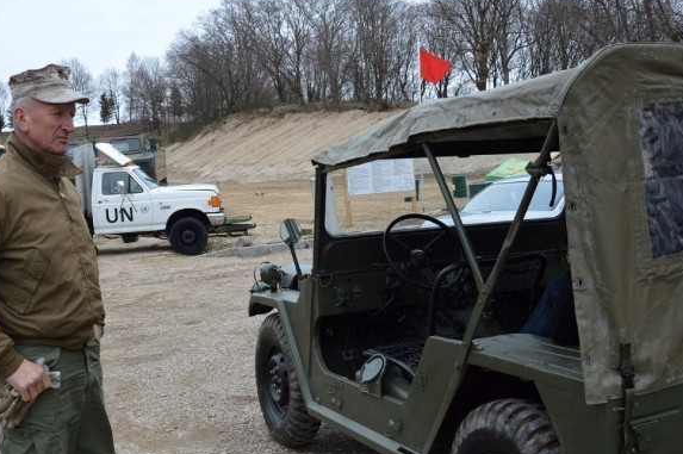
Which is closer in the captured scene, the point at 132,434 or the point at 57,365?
the point at 57,365

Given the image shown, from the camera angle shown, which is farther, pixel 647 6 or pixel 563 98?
pixel 647 6

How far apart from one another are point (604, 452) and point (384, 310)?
222 centimetres

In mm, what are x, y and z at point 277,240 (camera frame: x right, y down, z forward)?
(-1384, 282, 16965)

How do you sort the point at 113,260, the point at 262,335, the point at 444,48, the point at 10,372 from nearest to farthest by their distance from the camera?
the point at 10,372
the point at 262,335
the point at 113,260
the point at 444,48

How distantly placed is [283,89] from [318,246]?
204 ft

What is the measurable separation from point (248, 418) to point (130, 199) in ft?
36.6

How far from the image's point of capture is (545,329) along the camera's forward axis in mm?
3228

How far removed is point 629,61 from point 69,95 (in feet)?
5.96

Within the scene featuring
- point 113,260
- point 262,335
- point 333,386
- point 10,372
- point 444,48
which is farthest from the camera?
point 444,48

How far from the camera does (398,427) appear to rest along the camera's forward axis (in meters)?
3.59

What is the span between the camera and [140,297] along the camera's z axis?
11.0 metres

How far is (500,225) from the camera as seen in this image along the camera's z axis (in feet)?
16.1

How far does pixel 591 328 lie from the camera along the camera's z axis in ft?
8.24

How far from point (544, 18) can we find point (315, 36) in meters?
34.1

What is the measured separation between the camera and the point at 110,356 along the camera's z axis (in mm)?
7521

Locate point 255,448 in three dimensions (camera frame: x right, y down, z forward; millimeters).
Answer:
(-537, 1389, 4896)

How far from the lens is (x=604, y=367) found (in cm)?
248

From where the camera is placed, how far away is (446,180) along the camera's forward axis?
12.5ft

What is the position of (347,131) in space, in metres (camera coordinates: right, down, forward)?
(0.31, -5.54, 46.70)

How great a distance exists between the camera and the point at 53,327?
8.54 feet

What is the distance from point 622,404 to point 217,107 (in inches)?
2627

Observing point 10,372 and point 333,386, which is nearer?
point 10,372
